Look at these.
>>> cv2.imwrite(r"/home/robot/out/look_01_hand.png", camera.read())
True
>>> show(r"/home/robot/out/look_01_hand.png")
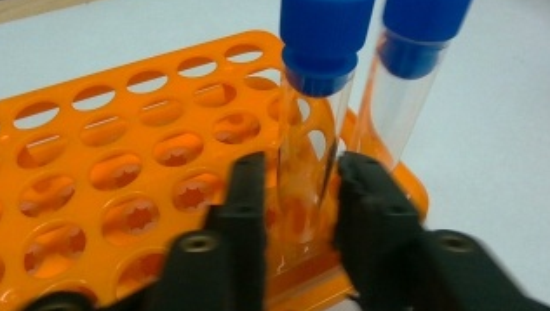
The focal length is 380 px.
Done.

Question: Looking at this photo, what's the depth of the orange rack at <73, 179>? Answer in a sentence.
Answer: From the look of it, the orange rack at <73, 179> is 12.6 cm from the camera.

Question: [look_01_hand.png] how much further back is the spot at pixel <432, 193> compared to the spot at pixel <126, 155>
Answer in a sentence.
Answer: Depth-wise, the spot at pixel <432, 193> exceeds the spot at pixel <126, 155> by 4.4 cm.

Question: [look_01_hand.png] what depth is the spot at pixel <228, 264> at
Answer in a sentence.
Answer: Looking through the camera, the spot at pixel <228, 264> is about 6.6 cm away.

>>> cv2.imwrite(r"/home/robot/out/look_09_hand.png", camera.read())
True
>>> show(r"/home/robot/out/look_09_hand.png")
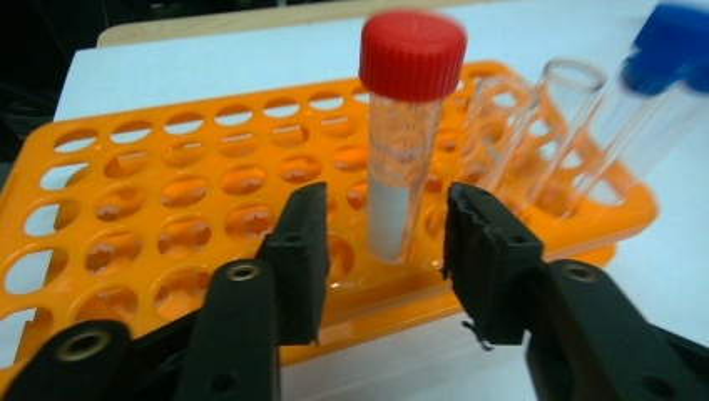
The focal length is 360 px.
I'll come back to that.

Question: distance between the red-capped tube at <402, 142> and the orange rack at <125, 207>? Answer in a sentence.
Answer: A string stretched from the red-capped tube at <402, 142> to the orange rack at <125, 207> would measure 11.4 cm.

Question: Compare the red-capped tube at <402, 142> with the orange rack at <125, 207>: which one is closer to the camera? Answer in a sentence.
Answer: For the red-capped tube at <402, 142> versus the orange rack at <125, 207>, closer to the camera is the red-capped tube.

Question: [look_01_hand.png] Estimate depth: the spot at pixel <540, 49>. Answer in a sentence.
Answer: From the look of it, the spot at pixel <540, 49> is 25.9 cm from the camera.

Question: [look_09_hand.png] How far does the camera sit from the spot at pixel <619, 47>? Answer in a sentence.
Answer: The z-distance from the camera to the spot at pixel <619, 47> is 33.3 cm.

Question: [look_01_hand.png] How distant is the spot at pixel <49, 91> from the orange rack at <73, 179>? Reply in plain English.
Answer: Straight-line distance, the orange rack at <73, 179> to the spot at pixel <49, 91>: 5.5 cm.

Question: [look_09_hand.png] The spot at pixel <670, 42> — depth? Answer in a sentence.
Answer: Measured from the camera, the spot at pixel <670, 42> is 8.8 cm away.

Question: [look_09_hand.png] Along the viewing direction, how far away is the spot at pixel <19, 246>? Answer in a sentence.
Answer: From the lens, the spot at pixel <19, 246> is about 12.2 cm away.

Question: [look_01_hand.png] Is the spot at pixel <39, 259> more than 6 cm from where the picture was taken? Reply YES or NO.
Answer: YES

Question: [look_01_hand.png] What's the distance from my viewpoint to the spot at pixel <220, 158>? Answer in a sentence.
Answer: The distance from the camera to the spot at pixel <220, 158> is 13.2 cm.

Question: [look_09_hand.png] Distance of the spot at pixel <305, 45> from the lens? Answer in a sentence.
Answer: The distance between the lens and the spot at pixel <305, 45> is 31.8 cm.

